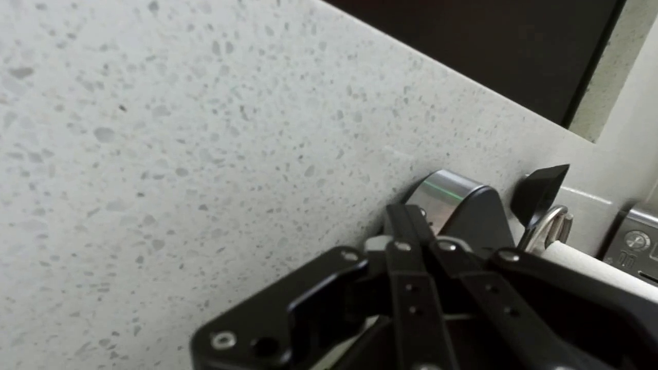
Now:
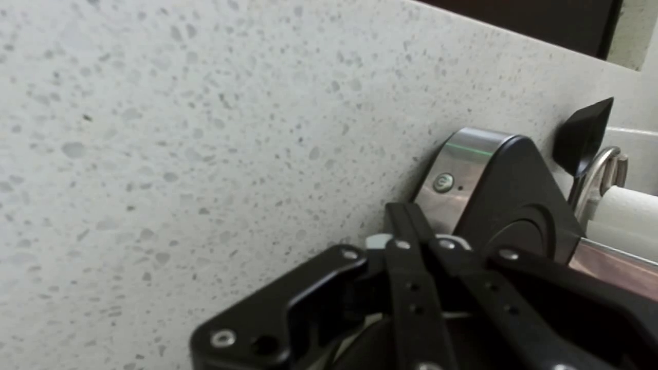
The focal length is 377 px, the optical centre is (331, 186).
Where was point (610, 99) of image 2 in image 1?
[567, 166]
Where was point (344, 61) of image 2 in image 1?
[351, 95]
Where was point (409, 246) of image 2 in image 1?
on the gripper
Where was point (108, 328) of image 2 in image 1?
[94, 302]
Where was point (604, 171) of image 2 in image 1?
[551, 226]
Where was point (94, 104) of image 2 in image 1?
[132, 97]
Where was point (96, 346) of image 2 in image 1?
[79, 317]
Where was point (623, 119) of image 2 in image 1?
[574, 183]
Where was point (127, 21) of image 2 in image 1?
[177, 30]
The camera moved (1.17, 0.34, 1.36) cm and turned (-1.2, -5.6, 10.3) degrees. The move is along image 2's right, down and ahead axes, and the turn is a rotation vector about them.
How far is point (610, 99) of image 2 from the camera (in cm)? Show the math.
In image 1: (567, 166)
Lens distortion: small
With the camera's turn undone = (567, 166) rotated by (1.2, 5.6, -10.3) degrees = (613, 108)
Disparity in y = 108 - 99 = 9 px, too small to triangulate
Depth by eye: about 26.8 cm
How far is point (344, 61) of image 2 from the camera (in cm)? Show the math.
In image 1: (351, 95)
Lens distortion: small
With the camera's turn undone = (351, 95) rotated by (1.2, 5.6, -10.3) degrees = (371, 80)
Disparity in x = 371 - 344 = 27 px
Pixels from centre = 371 - 331 = 40 px
Depth = (focal length * move right - pixels from centre * move ahead) / disparity = (377 * 1.17 - 40 * 1.36) / 27 = (441.09 - 54.4) / 27 = 386.69 / 27 = 14.3 cm
